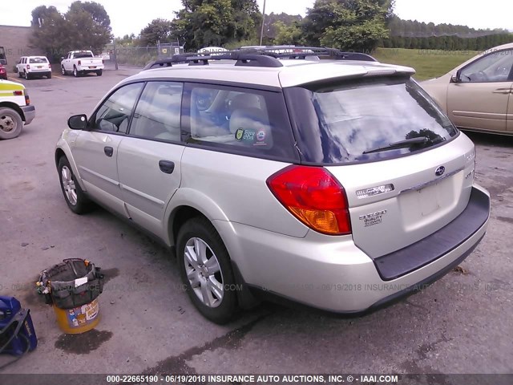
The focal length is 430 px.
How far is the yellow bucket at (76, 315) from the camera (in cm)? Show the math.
Opposite edges: (56, 321), (99, 314)
True size ≈ 28.6 cm
Size in the image = √((99 − 56)² + (321 − 314)²) = 44 px
Distance from the camera = focal length × true size / size in the image = 430 × 28.6 / 44 = 279.5 cm
